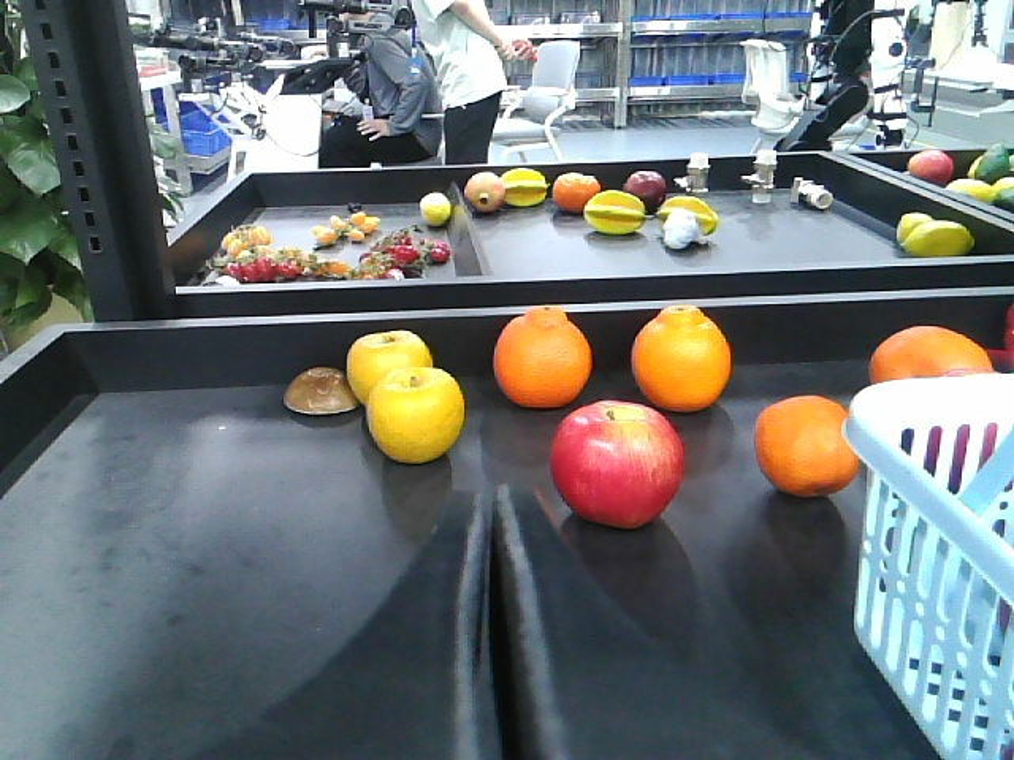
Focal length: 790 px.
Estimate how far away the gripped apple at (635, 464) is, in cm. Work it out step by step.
Real size: about 9.5 cm
Edges: (550, 464), (683, 464)
Apparent size = 683 - 550 = 133 px
Distance = focal length * real size / apparent size = 790 * 9.5 / 133 = 56.4 cm
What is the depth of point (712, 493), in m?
0.63
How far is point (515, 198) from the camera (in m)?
1.57
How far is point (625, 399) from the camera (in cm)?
78.7
